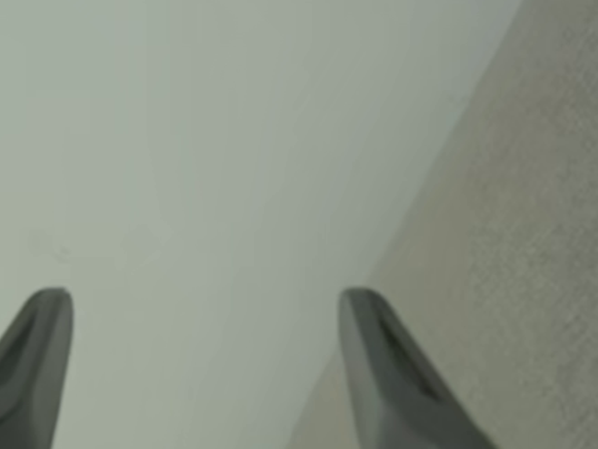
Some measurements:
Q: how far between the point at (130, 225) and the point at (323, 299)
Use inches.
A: about 8.5 inches
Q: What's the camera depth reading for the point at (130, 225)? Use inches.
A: about 26.5 inches
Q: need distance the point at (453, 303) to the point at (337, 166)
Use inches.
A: about 12.2 inches
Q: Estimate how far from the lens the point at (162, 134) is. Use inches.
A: about 24.5 inches
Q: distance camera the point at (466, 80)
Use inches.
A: about 23.7 inches
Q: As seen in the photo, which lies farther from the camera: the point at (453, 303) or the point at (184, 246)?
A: the point at (184, 246)
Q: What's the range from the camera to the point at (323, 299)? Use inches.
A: about 28.3 inches
